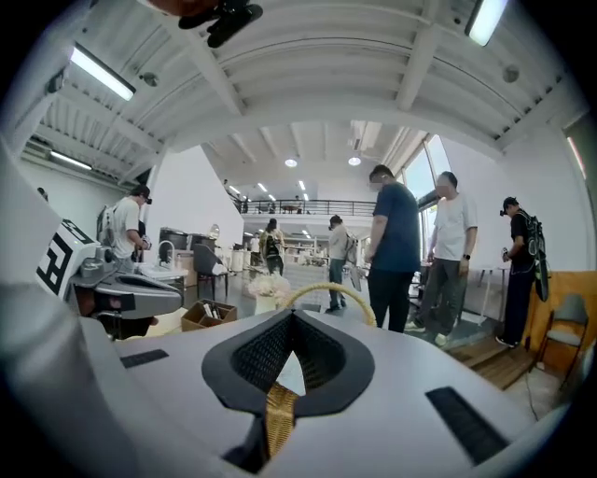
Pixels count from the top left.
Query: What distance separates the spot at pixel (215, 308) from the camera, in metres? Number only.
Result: 0.526
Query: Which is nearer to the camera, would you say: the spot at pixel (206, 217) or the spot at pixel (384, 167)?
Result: spot at pixel (384, 167)
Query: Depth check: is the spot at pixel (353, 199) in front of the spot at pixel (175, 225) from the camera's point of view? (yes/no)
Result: no
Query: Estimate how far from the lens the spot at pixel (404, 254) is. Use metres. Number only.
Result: 0.898
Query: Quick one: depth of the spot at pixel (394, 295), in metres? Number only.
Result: 0.946
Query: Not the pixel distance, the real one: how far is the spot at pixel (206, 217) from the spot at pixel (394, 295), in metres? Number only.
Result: 3.809
